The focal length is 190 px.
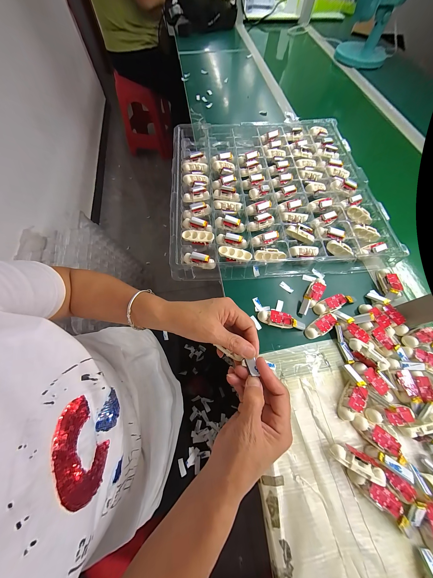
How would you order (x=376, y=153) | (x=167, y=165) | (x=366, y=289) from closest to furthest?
(x=366, y=289), (x=376, y=153), (x=167, y=165)

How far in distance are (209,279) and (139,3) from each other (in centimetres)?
169.9

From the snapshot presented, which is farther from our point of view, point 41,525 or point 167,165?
point 167,165

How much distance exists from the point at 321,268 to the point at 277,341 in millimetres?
176

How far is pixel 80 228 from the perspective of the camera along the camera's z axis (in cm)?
78.6

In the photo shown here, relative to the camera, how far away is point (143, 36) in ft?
3.54

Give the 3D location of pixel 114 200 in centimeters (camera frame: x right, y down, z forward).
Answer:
(-79.4, -68.2, 143.4)

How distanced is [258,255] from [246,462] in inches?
11.84

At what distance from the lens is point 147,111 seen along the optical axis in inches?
61.15

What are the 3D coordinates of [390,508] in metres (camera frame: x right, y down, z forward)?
(0.212, 0.269, 0.226)

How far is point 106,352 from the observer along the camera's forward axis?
0.33 m

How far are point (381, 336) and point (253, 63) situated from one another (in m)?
1.17

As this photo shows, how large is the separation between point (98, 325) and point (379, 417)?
531 millimetres

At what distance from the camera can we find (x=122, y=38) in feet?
3.57

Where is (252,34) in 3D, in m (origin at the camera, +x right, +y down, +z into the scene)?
(0.185, -1.287, 0.937)

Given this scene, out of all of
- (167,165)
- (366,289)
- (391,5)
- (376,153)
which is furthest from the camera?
(167,165)

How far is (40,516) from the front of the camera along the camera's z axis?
0.485ft

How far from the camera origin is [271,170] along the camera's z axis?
462 millimetres

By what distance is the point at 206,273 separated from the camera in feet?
1.20

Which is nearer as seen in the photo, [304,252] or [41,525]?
[41,525]

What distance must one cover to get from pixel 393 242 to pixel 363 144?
1.06 m

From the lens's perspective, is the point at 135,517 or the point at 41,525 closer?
the point at 41,525

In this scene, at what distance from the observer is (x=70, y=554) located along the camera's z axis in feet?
0.52
